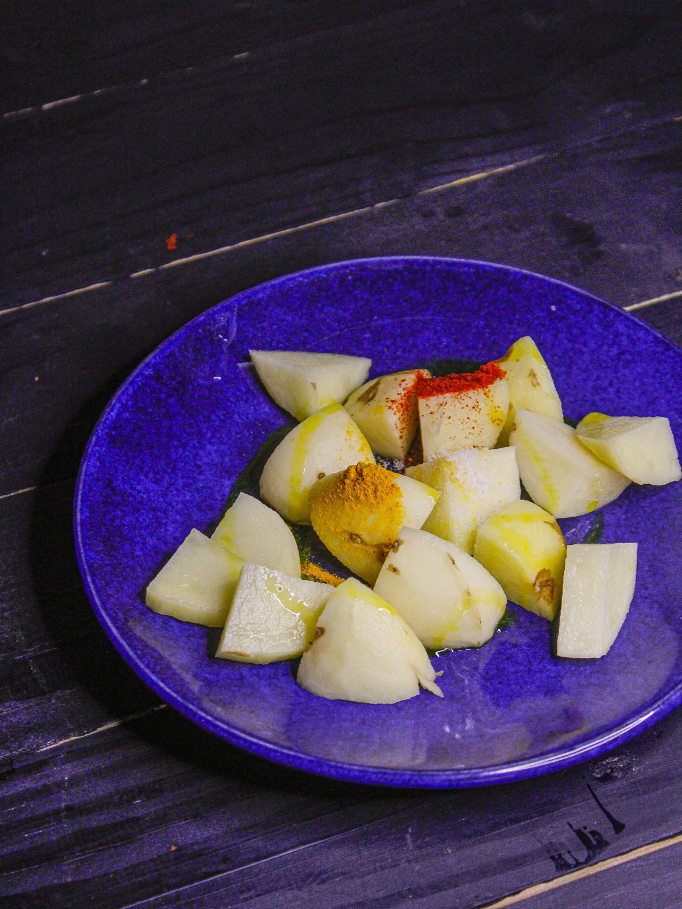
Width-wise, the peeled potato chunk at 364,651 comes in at 4.9 centimeters.
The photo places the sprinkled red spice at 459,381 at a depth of 54.8 centimeters.
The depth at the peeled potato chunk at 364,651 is 47.1 centimeters.
